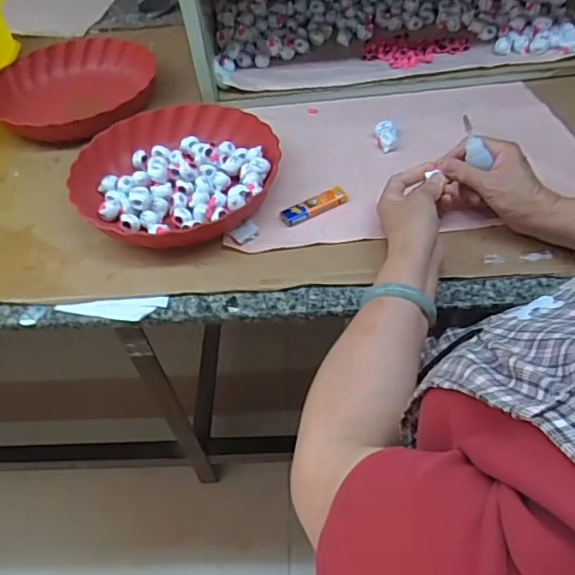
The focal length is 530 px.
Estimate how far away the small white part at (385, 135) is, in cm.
67.9
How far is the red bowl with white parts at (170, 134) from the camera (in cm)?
64.2
